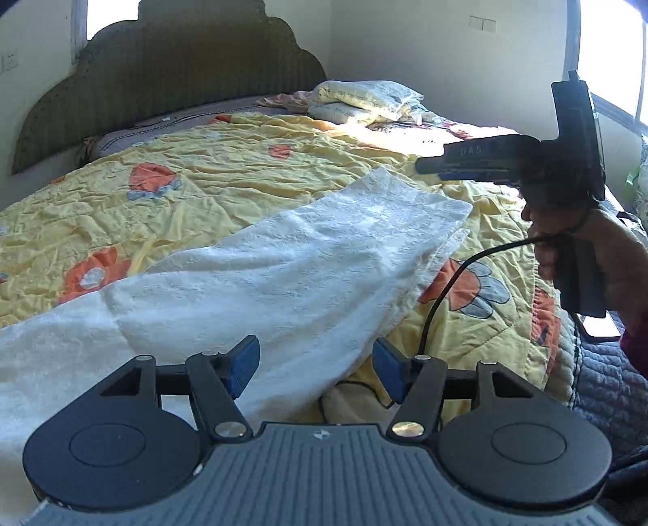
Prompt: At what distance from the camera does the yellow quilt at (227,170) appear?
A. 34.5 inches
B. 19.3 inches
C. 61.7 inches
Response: B.

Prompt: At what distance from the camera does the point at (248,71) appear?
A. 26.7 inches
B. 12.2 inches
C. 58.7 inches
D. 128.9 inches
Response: C.

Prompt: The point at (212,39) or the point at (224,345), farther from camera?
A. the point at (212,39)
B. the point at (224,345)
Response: A.

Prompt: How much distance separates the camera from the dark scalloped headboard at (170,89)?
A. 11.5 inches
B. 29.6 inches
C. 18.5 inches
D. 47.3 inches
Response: D.

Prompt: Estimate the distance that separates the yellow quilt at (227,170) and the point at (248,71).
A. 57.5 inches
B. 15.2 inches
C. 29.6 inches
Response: A.

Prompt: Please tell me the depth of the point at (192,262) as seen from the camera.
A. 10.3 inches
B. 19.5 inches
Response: A.

